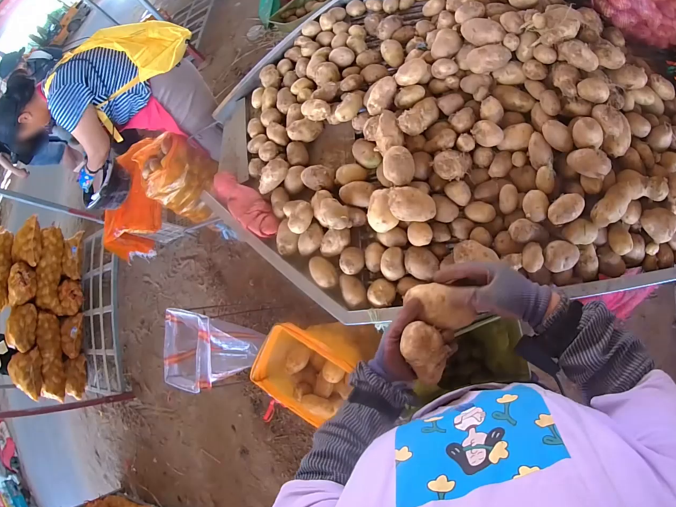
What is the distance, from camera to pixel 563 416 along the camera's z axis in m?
0.219

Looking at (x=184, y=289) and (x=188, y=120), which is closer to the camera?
(x=188, y=120)

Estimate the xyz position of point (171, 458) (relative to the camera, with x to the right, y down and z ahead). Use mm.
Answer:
(-1292, 1445, 1830)

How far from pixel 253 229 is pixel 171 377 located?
721 mm

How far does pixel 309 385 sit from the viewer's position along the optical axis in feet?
3.522

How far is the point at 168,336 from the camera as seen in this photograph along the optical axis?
3.516 ft

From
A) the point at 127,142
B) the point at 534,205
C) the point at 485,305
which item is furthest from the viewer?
the point at 127,142

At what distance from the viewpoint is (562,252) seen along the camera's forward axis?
1.529 feet

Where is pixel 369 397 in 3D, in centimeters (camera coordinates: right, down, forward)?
(4.0, 20.2, 42.7)

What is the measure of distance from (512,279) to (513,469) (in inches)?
9.77

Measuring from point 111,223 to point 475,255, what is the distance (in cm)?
168.5

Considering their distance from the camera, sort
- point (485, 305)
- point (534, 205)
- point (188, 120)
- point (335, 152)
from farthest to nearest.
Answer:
point (188, 120) > point (335, 152) > point (534, 205) > point (485, 305)

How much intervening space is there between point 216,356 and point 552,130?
3.854ft

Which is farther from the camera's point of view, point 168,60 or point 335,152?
point 168,60

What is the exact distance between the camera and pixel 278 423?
152.4 centimetres

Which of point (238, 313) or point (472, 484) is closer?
point (472, 484)

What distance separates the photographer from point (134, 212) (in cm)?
130.9

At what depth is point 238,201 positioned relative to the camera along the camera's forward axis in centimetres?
79.4

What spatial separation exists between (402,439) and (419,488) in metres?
0.076

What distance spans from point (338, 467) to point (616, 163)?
71.2cm

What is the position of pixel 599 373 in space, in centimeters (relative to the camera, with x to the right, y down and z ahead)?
(31.4, 14.7, 28.6)

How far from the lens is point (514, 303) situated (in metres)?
0.362

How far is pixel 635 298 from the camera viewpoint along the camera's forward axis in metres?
0.730
